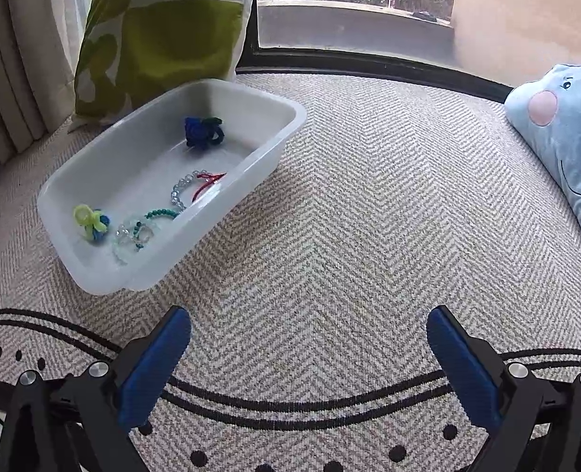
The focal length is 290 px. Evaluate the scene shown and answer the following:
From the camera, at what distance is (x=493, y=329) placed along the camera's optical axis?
21.6 centimetres

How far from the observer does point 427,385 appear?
0.196 meters

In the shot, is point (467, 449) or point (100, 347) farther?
point (100, 347)

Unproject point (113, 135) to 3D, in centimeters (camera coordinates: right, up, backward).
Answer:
(-22.1, 12.2, -30.0)

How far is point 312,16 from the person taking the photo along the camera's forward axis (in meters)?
0.479

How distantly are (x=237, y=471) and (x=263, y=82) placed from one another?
0.564 metres

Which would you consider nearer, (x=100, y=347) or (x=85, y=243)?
(x=100, y=347)

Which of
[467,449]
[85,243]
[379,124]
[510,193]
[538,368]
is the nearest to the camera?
[467,449]

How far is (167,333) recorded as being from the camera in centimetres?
9.3

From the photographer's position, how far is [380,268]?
262 millimetres

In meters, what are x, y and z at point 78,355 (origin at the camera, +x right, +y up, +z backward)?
(-0.205, -0.116, -0.209)

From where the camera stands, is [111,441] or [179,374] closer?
[111,441]

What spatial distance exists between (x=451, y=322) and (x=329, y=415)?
14.6 cm

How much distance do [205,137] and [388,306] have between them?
0.296m

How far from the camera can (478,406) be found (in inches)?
2.44

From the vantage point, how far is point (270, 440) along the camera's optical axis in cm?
17.8

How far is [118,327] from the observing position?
9.00 inches

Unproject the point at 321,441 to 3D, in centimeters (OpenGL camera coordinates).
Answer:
(2.0, -15.2, -17.6)

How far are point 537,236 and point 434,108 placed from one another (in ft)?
0.954

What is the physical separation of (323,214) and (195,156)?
18.7cm

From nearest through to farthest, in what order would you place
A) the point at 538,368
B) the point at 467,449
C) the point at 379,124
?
the point at 467,449, the point at 538,368, the point at 379,124

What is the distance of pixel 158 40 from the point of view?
0.331 metres

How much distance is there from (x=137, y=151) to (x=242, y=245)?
0.202 meters
